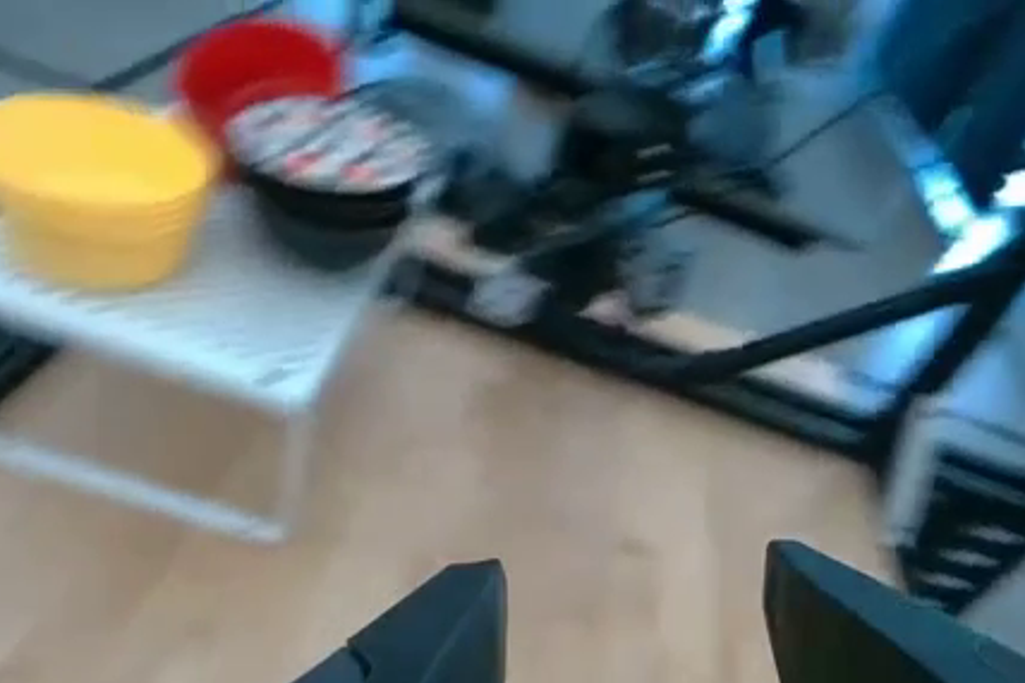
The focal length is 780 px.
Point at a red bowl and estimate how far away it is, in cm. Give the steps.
Position in the image: (259, 58)
Edge pixels: (188, 104), (321, 38)
Span in the image = sqrt((321 - 188)^2 + (104 - 38)^2) = 148 px
True span ≈ 10.7 cm
Depth = focal length * true span / span in the image = 780 * 10.7 / 148 = 56.4 cm
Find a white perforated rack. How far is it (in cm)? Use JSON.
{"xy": [245, 327], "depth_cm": 45.9}
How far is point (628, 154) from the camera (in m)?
0.507
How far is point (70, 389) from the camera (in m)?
0.556
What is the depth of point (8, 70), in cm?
232.7
